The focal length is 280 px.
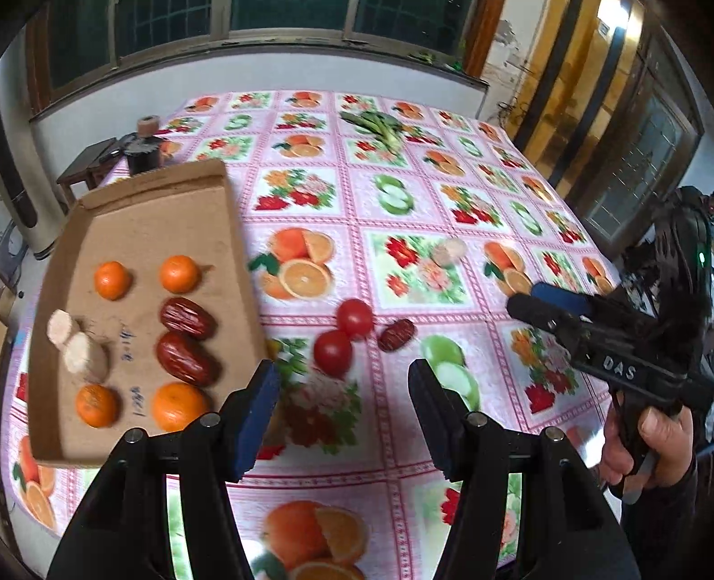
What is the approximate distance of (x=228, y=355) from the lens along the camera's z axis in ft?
0.604

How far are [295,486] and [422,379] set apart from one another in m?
0.117

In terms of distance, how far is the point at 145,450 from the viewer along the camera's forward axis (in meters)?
0.053

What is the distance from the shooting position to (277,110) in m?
0.482

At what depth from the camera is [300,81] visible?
1038 mm

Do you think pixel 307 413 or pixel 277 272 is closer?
pixel 307 413

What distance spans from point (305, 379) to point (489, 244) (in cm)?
27.6

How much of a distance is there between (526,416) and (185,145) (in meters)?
0.596

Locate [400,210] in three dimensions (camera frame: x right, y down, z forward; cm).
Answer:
(5.4, -9.7, 32.8)

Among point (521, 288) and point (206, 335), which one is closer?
point (206, 335)

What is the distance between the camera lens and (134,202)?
24.9 cm

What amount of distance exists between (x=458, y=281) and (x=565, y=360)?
6.36 inches

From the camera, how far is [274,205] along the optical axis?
29.5 centimetres

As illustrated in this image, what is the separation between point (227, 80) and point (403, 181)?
1231 millimetres

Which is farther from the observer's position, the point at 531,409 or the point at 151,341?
the point at 531,409

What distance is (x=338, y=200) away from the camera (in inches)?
12.53

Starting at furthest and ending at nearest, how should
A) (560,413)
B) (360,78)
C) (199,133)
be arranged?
(360,78), (199,133), (560,413)

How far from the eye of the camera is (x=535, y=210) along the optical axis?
0.428 meters

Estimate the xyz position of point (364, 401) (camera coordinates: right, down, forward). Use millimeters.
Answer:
(6, 80, 189)

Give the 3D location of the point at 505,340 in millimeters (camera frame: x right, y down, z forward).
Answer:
(147, 49, 244)

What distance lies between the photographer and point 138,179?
23.3 centimetres

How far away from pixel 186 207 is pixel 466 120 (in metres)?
0.709

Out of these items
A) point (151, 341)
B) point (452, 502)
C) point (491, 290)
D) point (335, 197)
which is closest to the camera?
point (452, 502)
